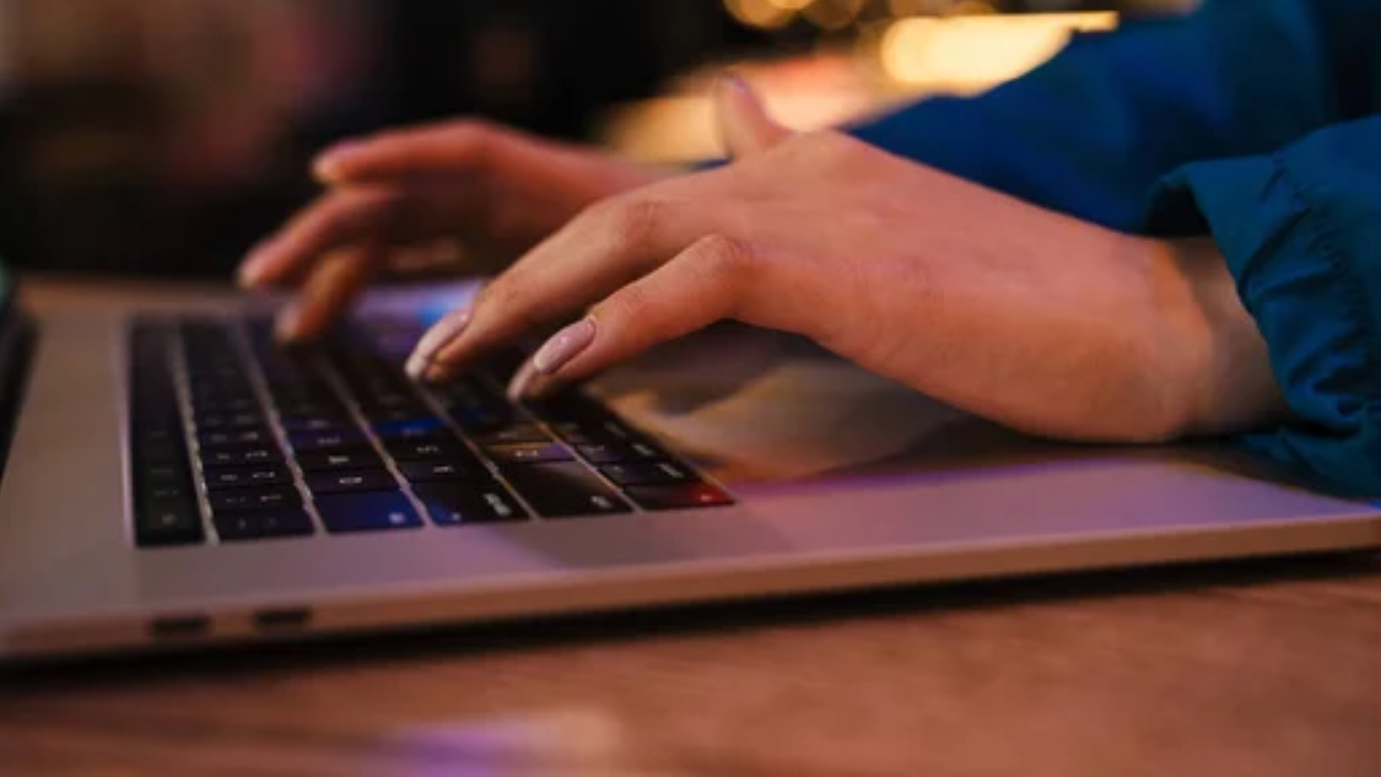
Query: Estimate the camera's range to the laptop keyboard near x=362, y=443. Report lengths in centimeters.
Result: 49.7 centimeters.
